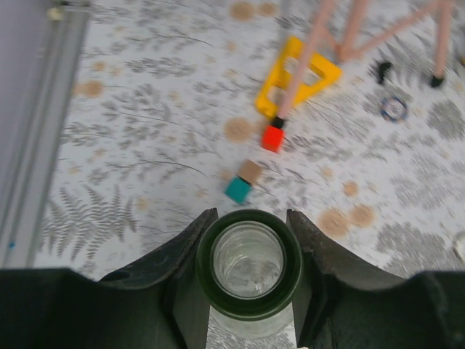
Which way must the camera pan, right or left, for the poker chip at x=393, y=105 to arrive at the middle of the frame? -> Right.
Suppose the picture is shown in a mirror. Does the poker chip at x=393, y=105 then appear on the right? -> No.
